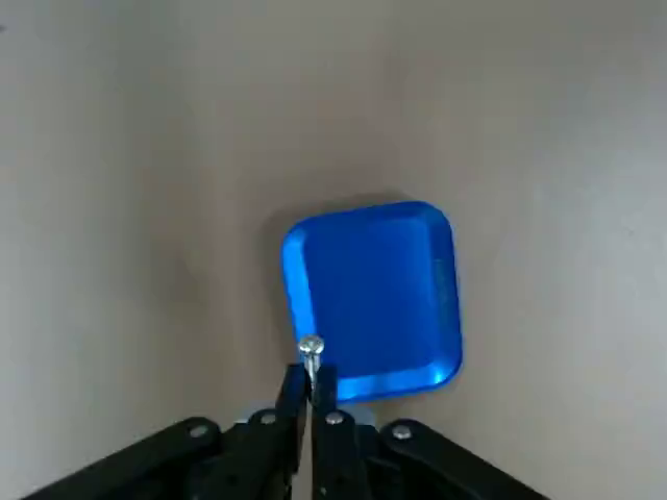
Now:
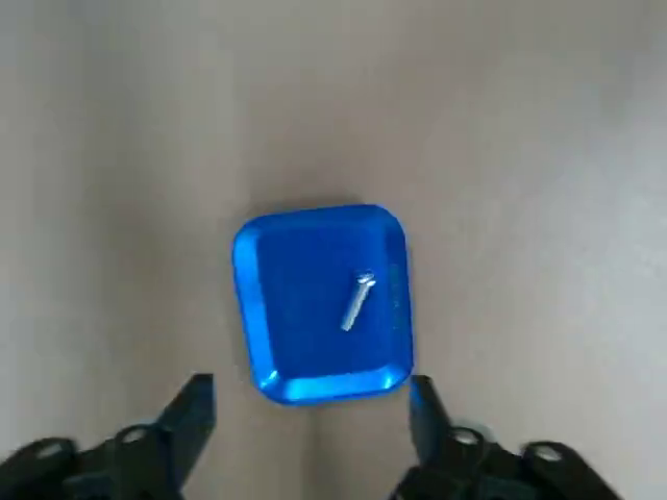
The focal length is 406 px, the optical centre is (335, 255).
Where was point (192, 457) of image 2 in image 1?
on the gripper
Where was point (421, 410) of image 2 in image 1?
on the gripper
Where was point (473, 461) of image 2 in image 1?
on the gripper
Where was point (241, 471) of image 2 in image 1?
hidden
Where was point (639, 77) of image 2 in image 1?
out of view
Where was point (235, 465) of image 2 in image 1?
hidden
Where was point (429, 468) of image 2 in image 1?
on the gripper
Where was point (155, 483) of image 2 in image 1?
on the gripper
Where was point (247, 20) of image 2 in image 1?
[286, 27]
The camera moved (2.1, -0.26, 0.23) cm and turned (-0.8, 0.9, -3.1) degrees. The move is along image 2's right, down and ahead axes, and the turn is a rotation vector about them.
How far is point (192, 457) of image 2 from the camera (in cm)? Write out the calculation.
Match in image 1: it moves with the camera, so can't triangulate
Depth ~ 12.7 cm
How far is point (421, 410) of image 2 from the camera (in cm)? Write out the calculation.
Match in image 1: it moves with the camera, so can't triangulate
Depth ~ 12.5 cm
